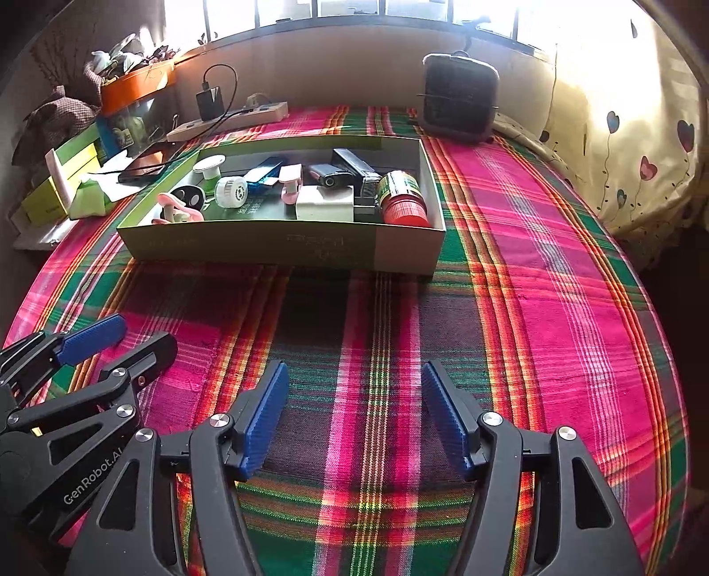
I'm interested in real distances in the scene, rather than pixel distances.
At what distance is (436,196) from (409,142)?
0.109 meters

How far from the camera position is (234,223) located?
0.144 metres

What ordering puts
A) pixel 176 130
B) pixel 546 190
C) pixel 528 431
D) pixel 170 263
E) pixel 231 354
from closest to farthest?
pixel 528 431 < pixel 231 354 < pixel 170 263 < pixel 546 190 < pixel 176 130

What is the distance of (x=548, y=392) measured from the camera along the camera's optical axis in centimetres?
11.2

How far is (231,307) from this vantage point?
151 mm

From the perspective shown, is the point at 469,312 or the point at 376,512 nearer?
the point at 376,512

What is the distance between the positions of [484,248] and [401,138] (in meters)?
0.134

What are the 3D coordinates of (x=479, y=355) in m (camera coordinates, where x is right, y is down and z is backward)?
(0.066, 0.030, -0.130)

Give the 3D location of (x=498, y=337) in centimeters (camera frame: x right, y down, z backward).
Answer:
(8.1, 2.3, -13.6)

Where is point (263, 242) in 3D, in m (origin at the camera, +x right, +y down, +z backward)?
(-0.053, -0.033, -0.155)

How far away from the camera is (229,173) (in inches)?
10.27

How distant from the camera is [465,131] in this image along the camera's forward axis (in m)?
0.320

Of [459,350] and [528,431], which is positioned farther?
[459,350]

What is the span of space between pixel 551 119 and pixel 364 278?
1.898 feet

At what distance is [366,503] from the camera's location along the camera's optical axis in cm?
8.9

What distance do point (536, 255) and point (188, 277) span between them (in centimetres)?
26.0

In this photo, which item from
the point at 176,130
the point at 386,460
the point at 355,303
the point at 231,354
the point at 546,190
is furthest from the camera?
the point at 176,130

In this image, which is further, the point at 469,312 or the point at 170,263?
the point at 170,263

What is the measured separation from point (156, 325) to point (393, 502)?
167 millimetres

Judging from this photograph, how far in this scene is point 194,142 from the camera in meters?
0.380

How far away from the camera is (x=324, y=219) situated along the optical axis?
0.183 m

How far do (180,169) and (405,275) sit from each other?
0.249 metres

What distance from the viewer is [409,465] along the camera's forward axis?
98mm
